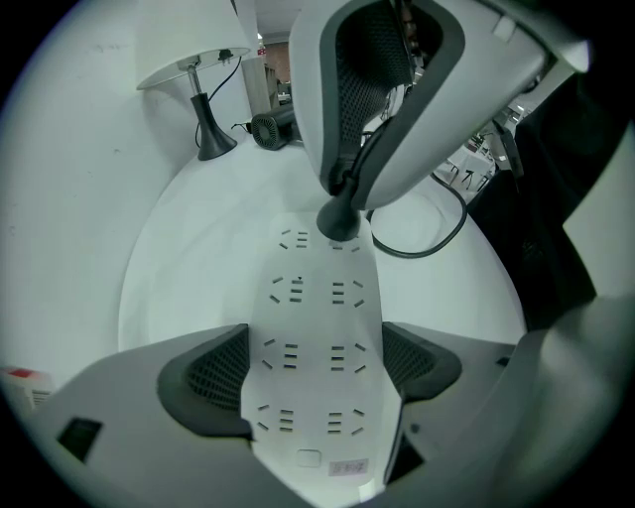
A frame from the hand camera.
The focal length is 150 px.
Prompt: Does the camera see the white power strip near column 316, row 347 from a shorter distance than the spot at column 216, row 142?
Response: Yes

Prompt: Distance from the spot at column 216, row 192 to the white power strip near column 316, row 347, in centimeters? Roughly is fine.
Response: That's roughly 24 centimeters.

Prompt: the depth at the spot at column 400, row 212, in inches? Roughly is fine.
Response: Somewhere near 7 inches.

